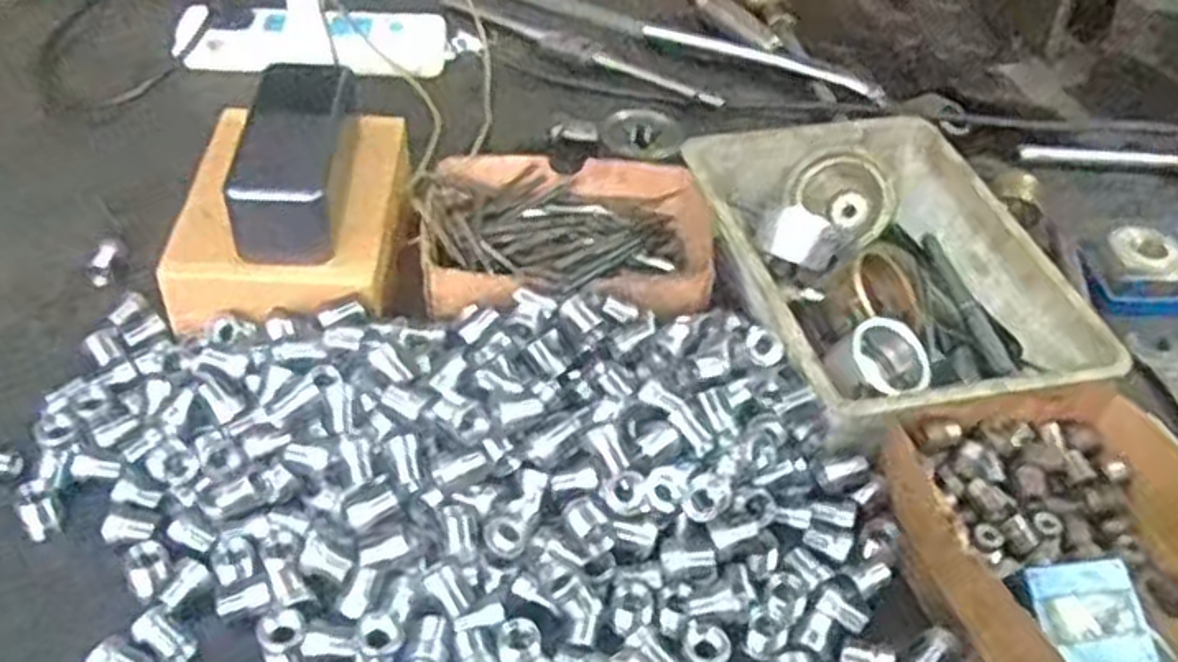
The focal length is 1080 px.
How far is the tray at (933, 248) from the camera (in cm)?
64.5
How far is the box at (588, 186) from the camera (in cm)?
66.4
